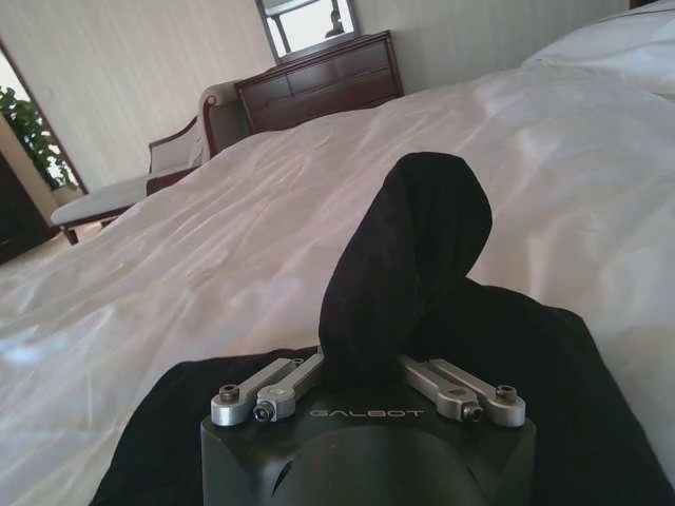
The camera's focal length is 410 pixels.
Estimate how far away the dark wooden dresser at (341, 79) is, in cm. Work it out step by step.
Physical size ~ 113.7 cm
Edges: (246, 113), (395, 61)
Size in pixels = sqrt((395 - 246)**2 + (113 - 61)**2) = 158 px
Depth = focal length * physical size / size in pixels = 410 * 113.7 / 158 = 295.0 cm
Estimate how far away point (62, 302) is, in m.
0.55
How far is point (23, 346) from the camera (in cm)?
44.9
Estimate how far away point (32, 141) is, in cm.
443.3
